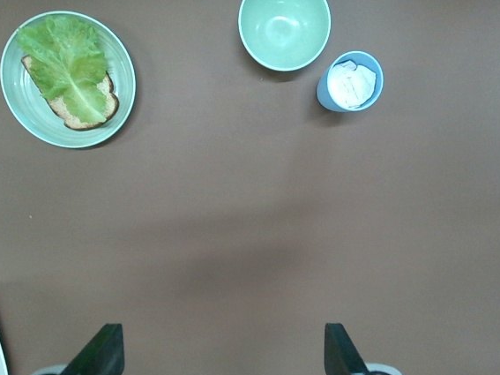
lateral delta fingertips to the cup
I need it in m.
0.172 m to the right
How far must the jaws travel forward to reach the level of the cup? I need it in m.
roughly 0.333 m
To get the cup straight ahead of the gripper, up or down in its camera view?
up
